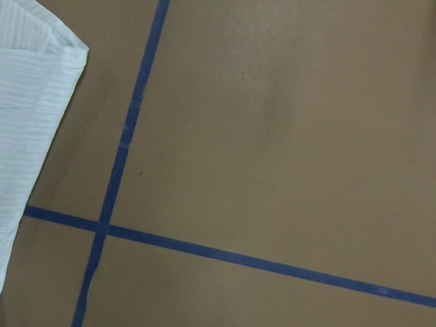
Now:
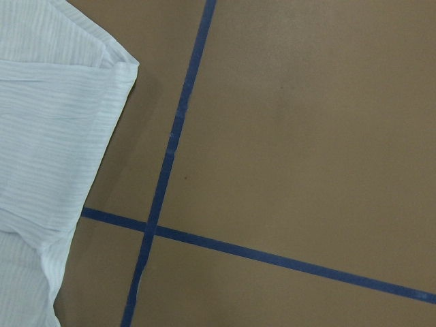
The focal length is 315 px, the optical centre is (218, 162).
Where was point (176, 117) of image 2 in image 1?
[131, 108]
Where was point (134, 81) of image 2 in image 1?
[83, 68]
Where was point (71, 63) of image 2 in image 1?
[12, 46]
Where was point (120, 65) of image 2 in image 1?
[67, 49]
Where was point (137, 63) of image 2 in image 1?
[87, 48]
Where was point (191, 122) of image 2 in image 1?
[146, 113]
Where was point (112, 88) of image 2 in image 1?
[57, 75]
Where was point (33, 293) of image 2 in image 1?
out of view
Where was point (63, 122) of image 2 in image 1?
[2, 111]
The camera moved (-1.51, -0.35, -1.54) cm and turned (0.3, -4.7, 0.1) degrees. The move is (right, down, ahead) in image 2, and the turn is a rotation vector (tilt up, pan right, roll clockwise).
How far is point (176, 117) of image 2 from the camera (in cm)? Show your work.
Same point in image 1: (131, 108)
Lens distortion: small
Corrected for the turn = (131, 108) rotated by (-0.3, 4.7, -0.1) degrees = (158, 111)
Shift in x = 158 - 176 = -18 px
Pixels from centre = 158 - 218 = -60 px
Depth = (focal length * move right - pixels from centre * move ahead) / shift = (315 * (-1.51) - (-60) * (-1.54)) / (-18) = (-475.65 - 92.4) / (-18) = -568.05 / (-18) = 31.6 cm
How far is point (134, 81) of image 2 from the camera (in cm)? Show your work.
Same point in image 1: (83, 68)
Lens distortion: small
Corrected for the turn = (83, 68) rotated by (-0.3, 4.7, -0.1) degrees = (113, 73)
Shift in x = 113 - 134 = -21 px
Pixels from centre = 113 - 218 = -105 px
Depth = (focal length * move right - pixels from centre * move ahead) / shift = (315 * (-1.51) - (-105) * (-1.54)) / (-21) = (-475.65 - 161.7) / (-21) = -637.35 / (-21) = 30.4 cm
